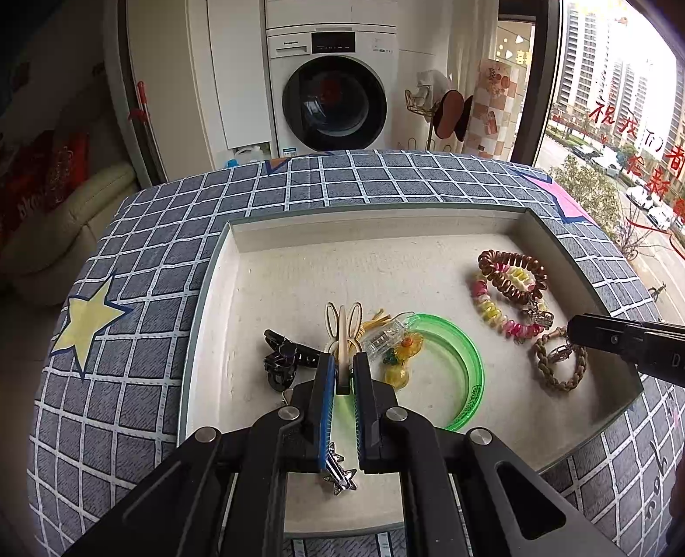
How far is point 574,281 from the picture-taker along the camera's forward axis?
0.168 meters

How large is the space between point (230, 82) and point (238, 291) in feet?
4.180

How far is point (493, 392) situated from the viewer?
0.135 meters

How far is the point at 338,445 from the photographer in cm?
12.1

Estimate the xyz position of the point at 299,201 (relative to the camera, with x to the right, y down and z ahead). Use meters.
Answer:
(-0.047, -0.085, 0.285)

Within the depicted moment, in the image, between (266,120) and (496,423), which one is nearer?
(496,423)

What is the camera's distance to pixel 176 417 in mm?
128

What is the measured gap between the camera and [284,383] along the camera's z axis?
14.0 cm

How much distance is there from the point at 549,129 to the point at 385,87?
78.3cm

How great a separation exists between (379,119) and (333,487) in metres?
1.192

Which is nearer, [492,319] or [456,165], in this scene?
[492,319]

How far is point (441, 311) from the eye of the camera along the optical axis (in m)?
0.178

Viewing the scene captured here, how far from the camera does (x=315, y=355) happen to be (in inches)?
5.64

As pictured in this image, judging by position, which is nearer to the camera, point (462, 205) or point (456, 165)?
point (462, 205)

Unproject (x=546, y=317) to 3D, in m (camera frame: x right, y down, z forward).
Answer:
(0.147, 0.026, 0.152)

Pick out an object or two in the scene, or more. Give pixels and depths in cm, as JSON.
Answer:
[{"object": "cream rabbit-ear hair clip", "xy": [342, 327], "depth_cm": 13.9}, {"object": "washing machine", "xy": [333, 84], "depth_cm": 94.5}, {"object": "silver star clip", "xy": [339, 471], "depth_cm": 10.7}, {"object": "tray", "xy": [237, 272], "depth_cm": 20.8}]

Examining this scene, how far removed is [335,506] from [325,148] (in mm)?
1311

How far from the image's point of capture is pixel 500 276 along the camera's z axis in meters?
0.176
